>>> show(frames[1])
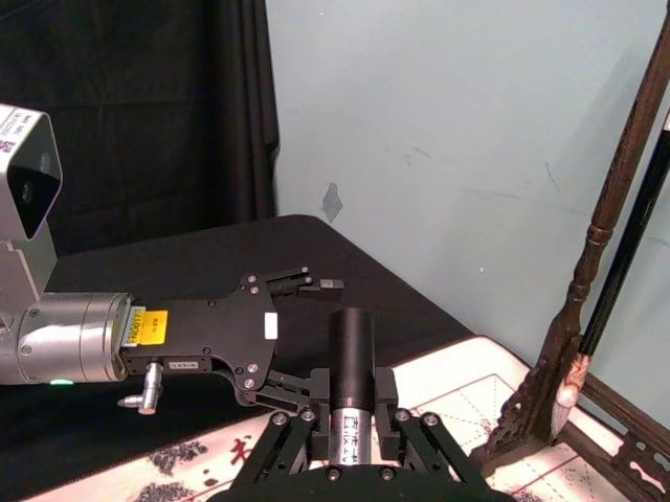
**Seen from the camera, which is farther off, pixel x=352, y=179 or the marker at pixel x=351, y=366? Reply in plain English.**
Pixel x=352, y=179, it's more distant.

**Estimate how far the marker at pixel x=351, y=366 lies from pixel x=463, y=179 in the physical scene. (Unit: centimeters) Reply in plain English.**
Best guess: 35.9 centimetres.

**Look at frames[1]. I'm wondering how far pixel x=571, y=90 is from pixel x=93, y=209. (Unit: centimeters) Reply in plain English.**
~81.1 centimetres

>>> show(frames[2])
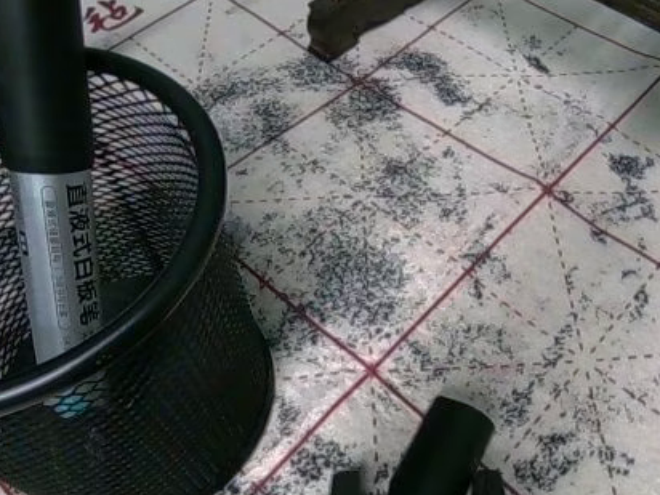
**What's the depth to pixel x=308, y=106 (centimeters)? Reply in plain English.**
It's 27.4 centimetres away.

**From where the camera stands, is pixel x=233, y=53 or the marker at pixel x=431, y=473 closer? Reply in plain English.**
That's the marker at pixel x=431, y=473.

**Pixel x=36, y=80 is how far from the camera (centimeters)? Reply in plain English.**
Depth: 13.2 centimetres.

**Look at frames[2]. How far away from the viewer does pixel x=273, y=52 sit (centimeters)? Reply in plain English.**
It's 29.6 centimetres away.

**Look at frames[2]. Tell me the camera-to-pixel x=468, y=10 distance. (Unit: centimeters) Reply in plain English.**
The camera is 30.9 centimetres from pixel x=468, y=10.

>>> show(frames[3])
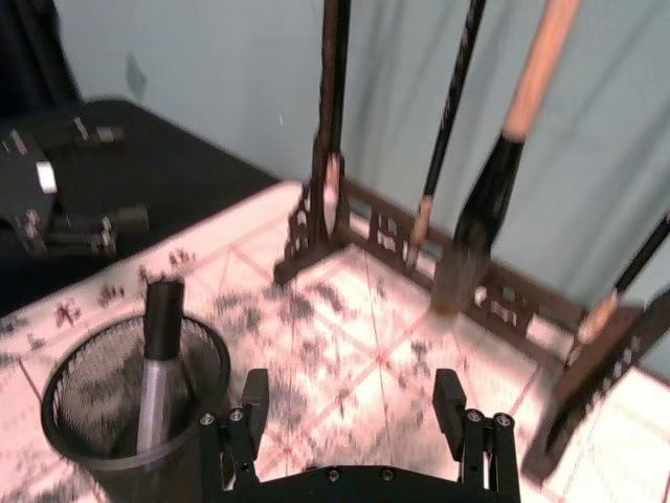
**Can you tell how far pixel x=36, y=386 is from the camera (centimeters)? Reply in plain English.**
Somewhere near 33.0 centimetres.

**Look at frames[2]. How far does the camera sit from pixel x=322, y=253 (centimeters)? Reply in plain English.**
The depth is 22.8 centimetres.

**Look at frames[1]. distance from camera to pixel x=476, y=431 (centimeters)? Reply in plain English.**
Estimated at 35.7 centimetres.

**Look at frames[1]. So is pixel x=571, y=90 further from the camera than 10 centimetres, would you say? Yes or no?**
yes

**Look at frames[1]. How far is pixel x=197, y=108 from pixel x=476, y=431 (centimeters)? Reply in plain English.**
It's about 76.9 centimetres.

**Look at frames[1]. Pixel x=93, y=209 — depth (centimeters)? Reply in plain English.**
Looks like 79.9 centimetres.

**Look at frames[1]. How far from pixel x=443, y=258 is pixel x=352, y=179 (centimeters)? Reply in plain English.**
Roughly 21.6 centimetres in a straight line.

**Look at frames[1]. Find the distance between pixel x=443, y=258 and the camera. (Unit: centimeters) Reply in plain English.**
The camera is 51.9 centimetres from pixel x=443, y=258.

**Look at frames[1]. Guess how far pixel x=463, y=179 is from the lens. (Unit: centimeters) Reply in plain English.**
It's roughly 46.7 centimetres from the lens.

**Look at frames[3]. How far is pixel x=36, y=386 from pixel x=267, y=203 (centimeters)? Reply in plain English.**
It's about 31.8 centimetres.

